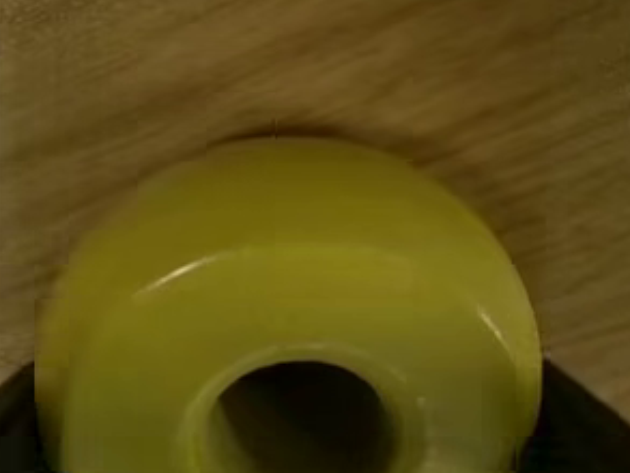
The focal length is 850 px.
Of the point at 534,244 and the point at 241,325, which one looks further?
the point at 534,244

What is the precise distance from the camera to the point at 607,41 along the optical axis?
81mm

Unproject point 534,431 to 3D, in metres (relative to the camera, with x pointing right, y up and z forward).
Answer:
(0.020, -0.017, 0.079)

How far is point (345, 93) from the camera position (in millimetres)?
82

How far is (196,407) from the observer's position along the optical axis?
0.076 m

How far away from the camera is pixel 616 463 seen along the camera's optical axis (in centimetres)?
7.0

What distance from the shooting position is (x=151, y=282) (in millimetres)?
70

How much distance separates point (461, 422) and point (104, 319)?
33mm

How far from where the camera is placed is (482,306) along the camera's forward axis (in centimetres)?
7.4

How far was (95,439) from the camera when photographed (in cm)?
7.7

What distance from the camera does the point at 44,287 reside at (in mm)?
90

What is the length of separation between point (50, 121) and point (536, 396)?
0.052m

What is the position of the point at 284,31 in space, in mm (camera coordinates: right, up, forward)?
(-3, 20, 78)

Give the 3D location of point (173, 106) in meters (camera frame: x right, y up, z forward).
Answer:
(-0.014, 0.013, 0.081)

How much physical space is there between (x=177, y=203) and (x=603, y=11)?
4.4 centimetres

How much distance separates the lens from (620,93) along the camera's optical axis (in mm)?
84

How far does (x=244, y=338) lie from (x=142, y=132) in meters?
0.024

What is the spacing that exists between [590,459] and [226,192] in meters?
0.037

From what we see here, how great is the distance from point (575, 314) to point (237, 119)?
45 mm
